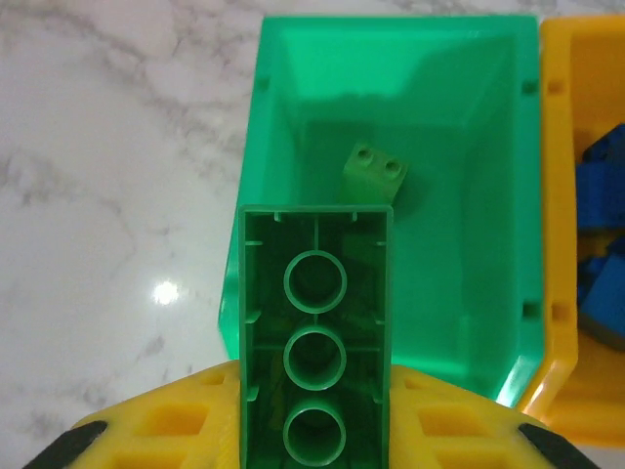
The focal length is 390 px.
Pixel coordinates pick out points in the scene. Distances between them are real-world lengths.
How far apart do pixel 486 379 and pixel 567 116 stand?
0.362ft

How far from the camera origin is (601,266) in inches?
6.99

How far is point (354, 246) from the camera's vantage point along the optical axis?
8.6 cm

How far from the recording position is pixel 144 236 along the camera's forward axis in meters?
0.247

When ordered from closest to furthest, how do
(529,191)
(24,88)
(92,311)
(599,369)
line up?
(529,191) < (599,369) < (92,311) < (24,88)

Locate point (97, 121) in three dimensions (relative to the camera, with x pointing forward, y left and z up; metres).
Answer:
(0.267, 0.151, 0.081)

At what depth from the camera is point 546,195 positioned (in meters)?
0.144

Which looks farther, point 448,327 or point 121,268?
point 121,268

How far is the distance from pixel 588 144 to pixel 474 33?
112 millimetres

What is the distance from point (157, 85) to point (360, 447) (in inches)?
10.53

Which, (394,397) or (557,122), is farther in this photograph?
(557,122)

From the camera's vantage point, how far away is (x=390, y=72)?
19.0cm

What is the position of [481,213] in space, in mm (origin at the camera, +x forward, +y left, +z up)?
(186, -82, 12)

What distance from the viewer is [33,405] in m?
0.234

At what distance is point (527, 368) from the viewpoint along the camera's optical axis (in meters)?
0.136

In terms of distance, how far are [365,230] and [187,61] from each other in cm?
24.1

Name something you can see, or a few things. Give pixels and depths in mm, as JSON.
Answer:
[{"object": "yellow-orange bin", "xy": [561, 195], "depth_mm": 143}, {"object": "long green studded plastic brick", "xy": [314, 362], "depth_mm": 86}]

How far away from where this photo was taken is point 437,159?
230mm
